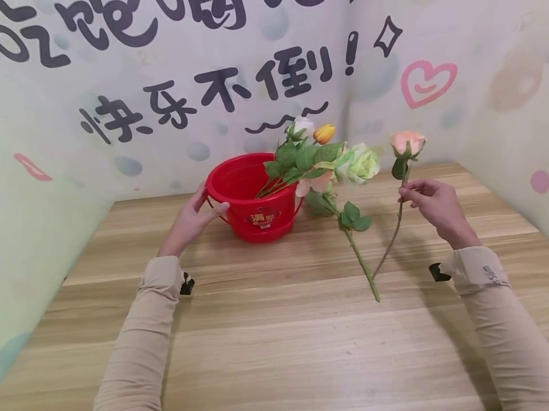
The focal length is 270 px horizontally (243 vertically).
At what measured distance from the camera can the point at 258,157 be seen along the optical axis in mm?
626

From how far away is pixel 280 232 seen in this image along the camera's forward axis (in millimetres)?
584

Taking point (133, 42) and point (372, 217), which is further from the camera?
point (372, 217)

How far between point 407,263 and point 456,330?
144mm

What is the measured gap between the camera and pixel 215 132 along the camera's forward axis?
2.153 feet

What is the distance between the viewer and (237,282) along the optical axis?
0.54 m

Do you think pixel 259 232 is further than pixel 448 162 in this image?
No

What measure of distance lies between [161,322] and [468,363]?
0.44 m

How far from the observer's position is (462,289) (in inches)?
14.98

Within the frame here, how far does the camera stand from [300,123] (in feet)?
1.92

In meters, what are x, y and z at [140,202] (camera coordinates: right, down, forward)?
(-0.399, -0.010, 0.811)

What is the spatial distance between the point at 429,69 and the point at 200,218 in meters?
0.62

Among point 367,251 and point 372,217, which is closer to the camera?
point 367,251

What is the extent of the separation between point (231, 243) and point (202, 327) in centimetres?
20.8

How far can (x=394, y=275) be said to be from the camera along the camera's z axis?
1.688 ft

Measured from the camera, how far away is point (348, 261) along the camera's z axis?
0.55 m

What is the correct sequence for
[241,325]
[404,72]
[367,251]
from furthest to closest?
[404,72] → [367,251] → [241,325]

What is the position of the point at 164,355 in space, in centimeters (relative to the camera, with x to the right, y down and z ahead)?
(-15.1, 22.6, 37.2)

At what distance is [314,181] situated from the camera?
0.52 metres

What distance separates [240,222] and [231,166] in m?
0.14

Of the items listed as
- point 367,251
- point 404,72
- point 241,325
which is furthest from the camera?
point 404,72

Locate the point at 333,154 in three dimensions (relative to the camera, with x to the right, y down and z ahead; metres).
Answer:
(0.100, -0.096, 0.462)

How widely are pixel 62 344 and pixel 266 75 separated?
663 millimetres
